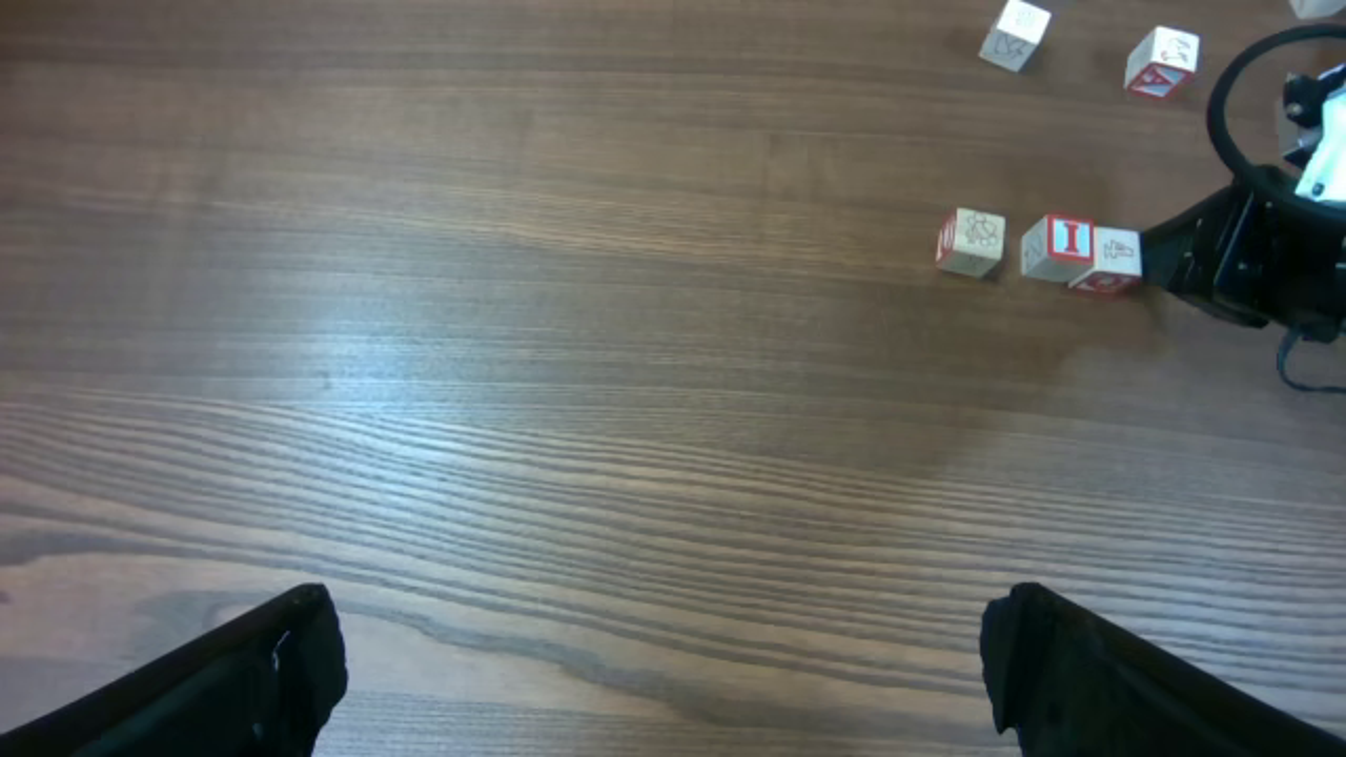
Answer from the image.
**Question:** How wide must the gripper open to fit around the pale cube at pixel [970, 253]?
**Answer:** ~0.035 m

